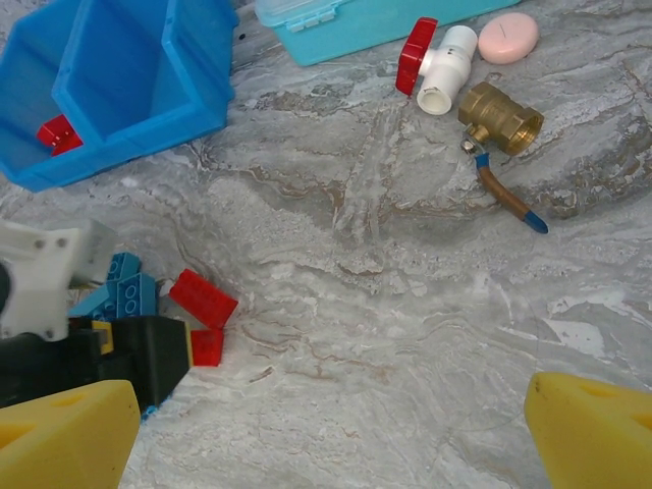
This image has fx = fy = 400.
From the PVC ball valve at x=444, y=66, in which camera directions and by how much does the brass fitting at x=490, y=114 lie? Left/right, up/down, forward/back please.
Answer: 2.7 cm right, 5.0 cm down, 2.9 cm back
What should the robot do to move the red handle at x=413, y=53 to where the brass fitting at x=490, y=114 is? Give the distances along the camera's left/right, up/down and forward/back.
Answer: 5.2 cm right, 6.7 cm down, 4.0 cm back
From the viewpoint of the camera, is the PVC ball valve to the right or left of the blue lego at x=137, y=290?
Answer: Right
